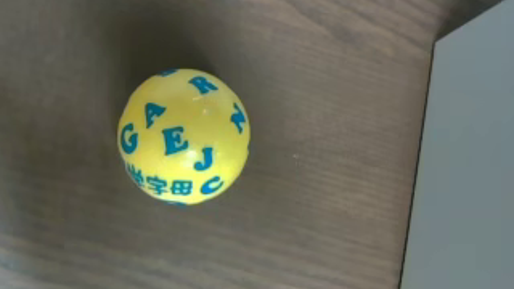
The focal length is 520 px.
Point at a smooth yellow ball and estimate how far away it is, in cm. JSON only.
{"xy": [183, 126], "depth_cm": 23.1}
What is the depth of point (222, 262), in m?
0.29
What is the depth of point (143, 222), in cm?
28.5
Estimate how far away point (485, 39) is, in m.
0.30
